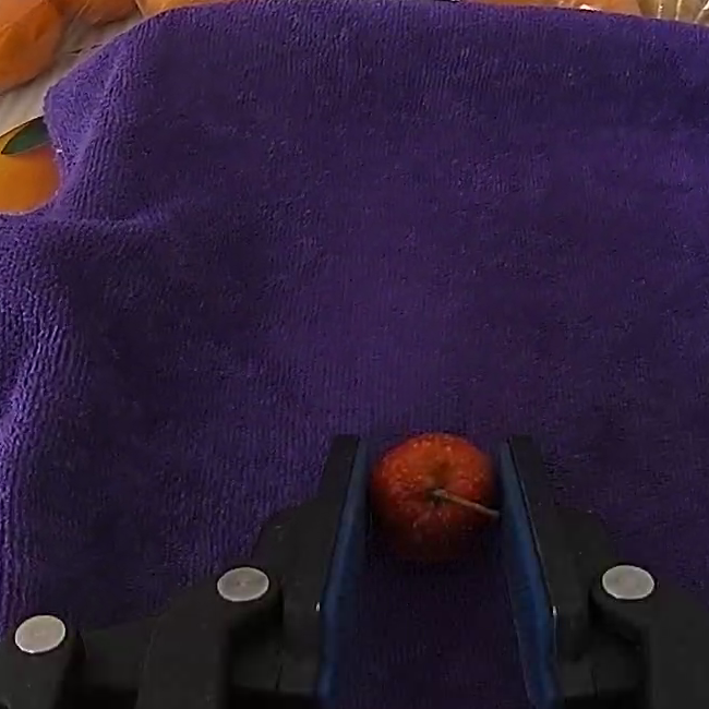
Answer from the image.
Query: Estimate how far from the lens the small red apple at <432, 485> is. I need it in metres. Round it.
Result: 0.11 metres
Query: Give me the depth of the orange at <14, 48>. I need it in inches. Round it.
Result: 7 inches
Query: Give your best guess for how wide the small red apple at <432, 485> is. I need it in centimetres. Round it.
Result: 2 centimetres
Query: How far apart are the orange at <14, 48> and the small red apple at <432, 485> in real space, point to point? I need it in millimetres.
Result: 188 millimetres
